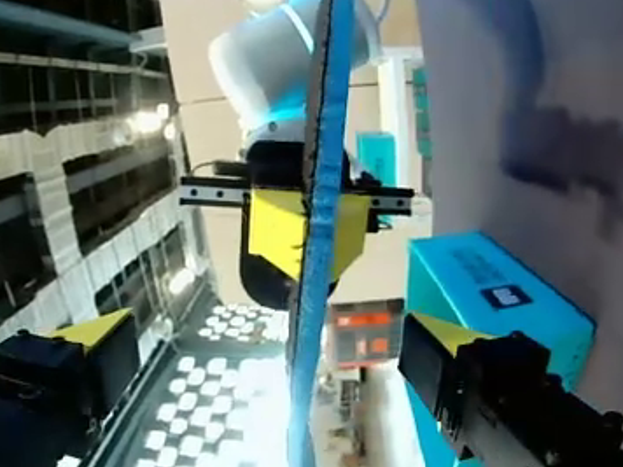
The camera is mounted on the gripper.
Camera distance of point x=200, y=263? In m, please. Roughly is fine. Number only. 8.5
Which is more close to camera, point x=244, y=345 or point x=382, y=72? point x=382, y=72
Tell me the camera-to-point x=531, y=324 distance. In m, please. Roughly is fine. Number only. 0.3
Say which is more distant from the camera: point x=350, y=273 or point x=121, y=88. point x=121, y=88
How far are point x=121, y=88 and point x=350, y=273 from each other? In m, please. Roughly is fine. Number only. 5.9
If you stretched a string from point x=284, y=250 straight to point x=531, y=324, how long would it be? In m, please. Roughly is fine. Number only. 0.3
